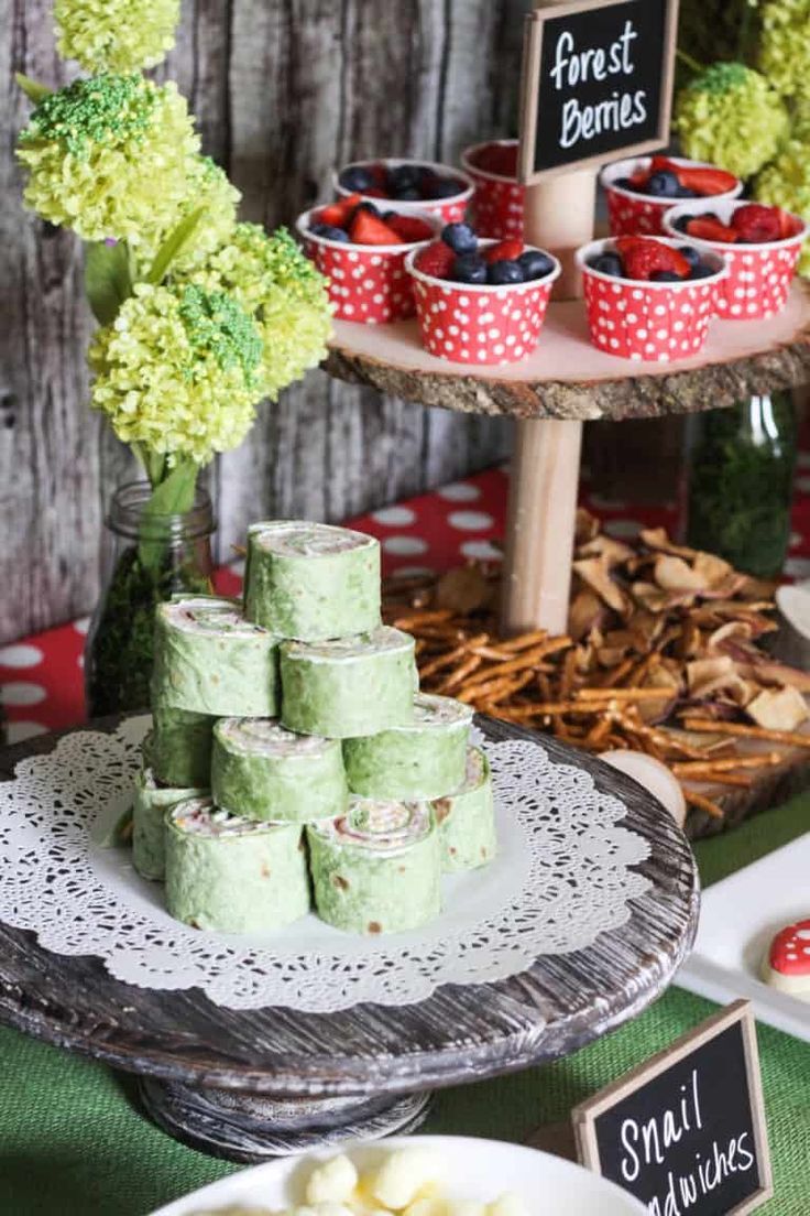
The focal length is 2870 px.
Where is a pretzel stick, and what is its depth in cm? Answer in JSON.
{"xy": [729, 762], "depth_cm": 188.8}
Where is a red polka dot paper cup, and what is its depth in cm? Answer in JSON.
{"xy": [648, 308], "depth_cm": 174.0}
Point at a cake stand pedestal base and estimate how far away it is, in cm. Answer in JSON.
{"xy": [272, 1119], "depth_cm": 150.4}
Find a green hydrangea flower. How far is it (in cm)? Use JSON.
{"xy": [178, 371], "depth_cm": 158.7}
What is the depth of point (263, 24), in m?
2.123
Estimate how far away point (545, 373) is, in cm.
174.1
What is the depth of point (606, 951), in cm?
143.7
